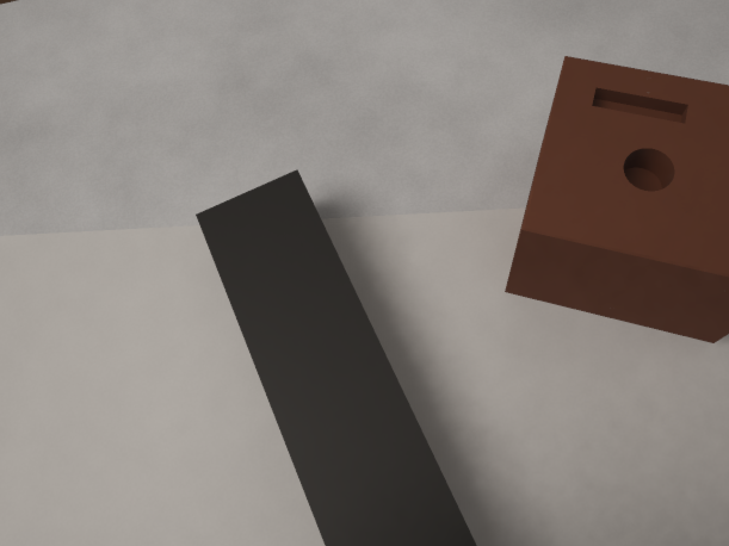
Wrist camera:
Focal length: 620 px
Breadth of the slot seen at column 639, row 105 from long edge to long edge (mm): 6
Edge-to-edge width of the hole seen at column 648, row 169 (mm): 12
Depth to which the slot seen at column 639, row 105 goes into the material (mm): 4
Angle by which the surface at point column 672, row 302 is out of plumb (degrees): 0
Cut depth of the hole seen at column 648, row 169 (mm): 9
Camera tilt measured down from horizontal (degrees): 67
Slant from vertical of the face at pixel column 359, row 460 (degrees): 90
